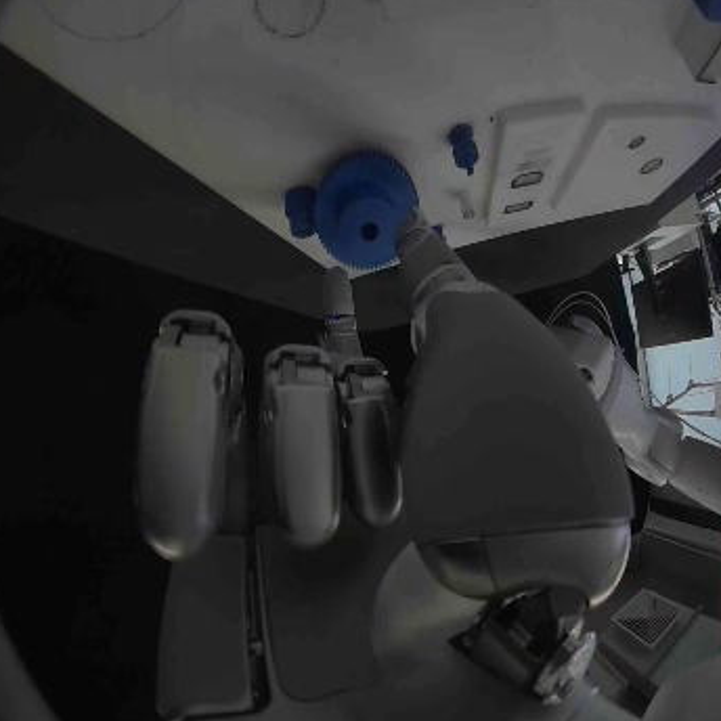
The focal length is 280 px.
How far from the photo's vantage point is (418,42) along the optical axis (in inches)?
3.05

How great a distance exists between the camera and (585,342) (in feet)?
0.876

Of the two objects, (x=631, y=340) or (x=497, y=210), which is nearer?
(x=497, y=210)

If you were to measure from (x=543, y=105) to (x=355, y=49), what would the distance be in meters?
0.101

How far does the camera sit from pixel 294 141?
12.1 cm

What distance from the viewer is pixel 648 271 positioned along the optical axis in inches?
37.90

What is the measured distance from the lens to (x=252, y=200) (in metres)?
0.158

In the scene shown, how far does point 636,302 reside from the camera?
1.111m

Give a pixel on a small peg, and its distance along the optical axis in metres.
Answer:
[462, 143], 0.122 metres

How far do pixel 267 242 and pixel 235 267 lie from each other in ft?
0.174

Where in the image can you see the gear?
(365,202)

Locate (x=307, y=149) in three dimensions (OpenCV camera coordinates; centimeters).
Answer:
(-3.0, -8.5, 12.8)

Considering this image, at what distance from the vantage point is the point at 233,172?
0.132 m

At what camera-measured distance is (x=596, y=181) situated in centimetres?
15.5

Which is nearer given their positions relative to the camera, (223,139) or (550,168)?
(223,139)

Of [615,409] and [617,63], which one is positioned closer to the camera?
[617,63]

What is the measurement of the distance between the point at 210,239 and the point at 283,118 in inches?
4.70

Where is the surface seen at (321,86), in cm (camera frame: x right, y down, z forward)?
(-1.9, -8.9, 9.4)

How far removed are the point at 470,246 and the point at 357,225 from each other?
18.3 cm
